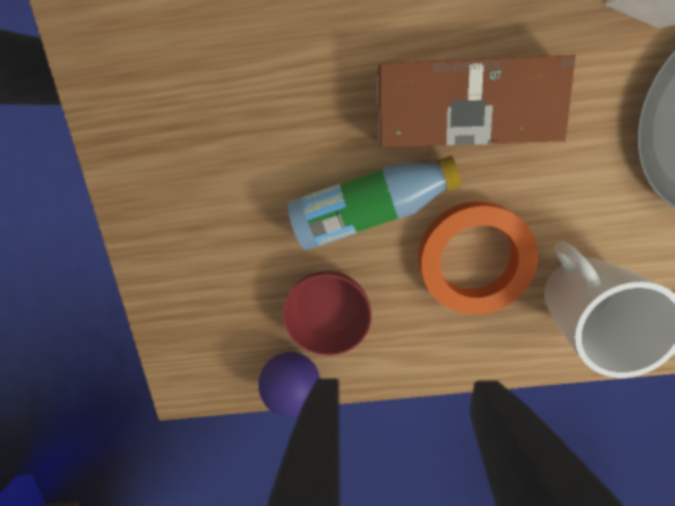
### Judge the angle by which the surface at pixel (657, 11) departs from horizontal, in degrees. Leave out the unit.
90

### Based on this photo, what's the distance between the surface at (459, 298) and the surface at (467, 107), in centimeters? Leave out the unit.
18.5

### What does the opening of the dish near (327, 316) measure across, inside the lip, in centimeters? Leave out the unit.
8.6

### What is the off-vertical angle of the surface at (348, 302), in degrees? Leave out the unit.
90

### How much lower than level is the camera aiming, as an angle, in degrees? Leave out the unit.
72

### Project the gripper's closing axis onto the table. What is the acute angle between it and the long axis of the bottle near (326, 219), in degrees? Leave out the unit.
21

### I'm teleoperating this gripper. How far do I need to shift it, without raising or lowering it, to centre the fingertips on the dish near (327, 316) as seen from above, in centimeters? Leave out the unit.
13.3

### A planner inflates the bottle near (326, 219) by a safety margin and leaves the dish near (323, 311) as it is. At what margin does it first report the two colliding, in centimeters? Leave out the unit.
2.6

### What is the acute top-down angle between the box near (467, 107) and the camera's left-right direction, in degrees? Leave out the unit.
2

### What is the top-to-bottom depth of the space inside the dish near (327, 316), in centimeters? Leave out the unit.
3.1

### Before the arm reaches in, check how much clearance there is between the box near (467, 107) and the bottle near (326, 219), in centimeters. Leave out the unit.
1.1

